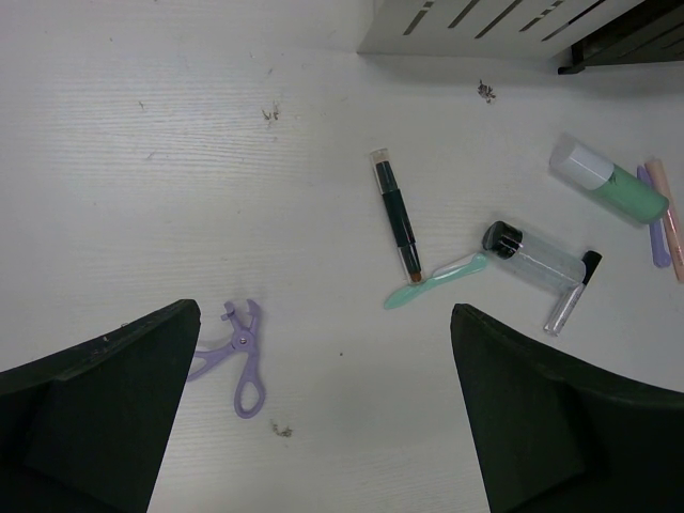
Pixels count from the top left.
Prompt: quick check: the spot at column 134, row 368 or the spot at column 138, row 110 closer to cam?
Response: The spot at column 134, row 368 is nearer the lens.

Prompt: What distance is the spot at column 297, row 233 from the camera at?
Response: Its depth is about 0.357 m.

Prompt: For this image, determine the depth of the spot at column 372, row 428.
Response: About 0.376 m.

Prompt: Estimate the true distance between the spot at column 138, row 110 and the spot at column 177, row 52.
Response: Approximately 0.057 m.

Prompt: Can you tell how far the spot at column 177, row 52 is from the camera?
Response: 0.333 m, roughly.

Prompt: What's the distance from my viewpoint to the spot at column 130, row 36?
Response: 0.327 m or so.

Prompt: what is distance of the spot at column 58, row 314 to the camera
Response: Roughly 0.325 m from the viewpoint.

